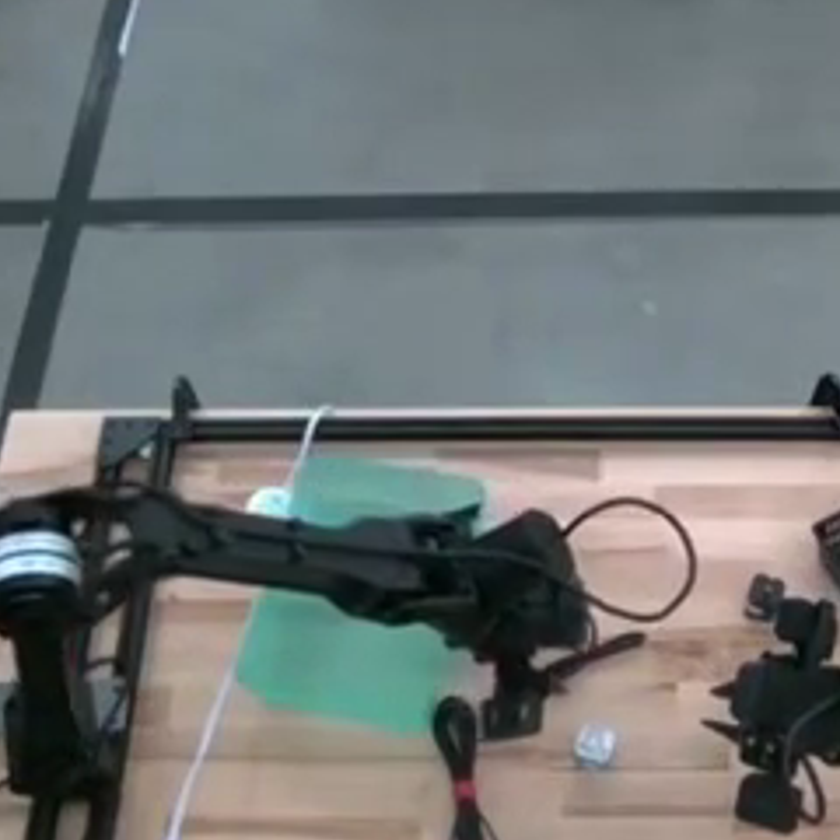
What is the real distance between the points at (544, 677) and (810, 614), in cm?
23.2
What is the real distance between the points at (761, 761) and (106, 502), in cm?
53.3
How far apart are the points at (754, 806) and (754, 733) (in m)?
0.069
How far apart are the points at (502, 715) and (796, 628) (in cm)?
25.4
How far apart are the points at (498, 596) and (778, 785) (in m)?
0.267
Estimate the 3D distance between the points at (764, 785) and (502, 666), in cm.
24.4
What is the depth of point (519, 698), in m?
0.938
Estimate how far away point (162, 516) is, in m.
0.714
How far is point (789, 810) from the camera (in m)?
0.890
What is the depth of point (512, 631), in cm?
92.5
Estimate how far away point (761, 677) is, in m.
0.847
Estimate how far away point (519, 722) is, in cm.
93.1
